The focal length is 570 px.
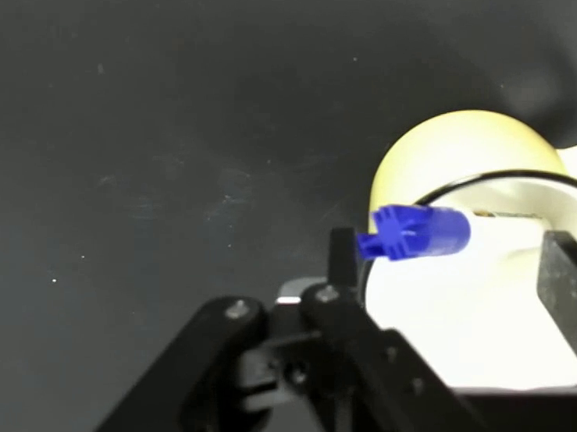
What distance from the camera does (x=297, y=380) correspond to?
0.391 feet

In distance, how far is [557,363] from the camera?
19.0 centimetres

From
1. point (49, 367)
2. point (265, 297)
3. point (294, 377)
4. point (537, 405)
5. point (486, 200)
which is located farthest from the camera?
point (49, 367)

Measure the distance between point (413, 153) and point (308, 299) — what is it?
11.4cm

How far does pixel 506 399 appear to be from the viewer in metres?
0.09

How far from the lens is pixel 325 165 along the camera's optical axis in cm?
26.1

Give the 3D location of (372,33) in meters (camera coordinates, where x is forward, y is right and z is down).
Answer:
(0.231, 0.035, -0.075)

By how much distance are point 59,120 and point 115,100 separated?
2.9 cm

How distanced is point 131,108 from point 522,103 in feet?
0.56

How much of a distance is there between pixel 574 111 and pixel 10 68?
9.59 inches

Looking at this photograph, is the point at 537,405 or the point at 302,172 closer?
the point at 537,405

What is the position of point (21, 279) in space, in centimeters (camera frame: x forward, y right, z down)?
(31.2, -13.6, 3.2)

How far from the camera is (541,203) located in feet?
0.57

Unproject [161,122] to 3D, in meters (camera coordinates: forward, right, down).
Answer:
(0.262, -0.056, -0.042)

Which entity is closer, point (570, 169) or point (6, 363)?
point (570, 169)

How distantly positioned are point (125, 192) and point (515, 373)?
190 mm

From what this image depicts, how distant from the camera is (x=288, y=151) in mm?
260

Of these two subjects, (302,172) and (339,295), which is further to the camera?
(302,172)

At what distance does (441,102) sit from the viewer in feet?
0.79

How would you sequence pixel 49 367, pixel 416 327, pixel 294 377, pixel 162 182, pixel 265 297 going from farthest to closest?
pixel 49 367 → pixel 265 297 → pixel 162 182 → pixel 416 327 → pixel 294 377

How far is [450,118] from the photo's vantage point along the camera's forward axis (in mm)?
232

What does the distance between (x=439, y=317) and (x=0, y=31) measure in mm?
214

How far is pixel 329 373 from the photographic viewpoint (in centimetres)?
11.1
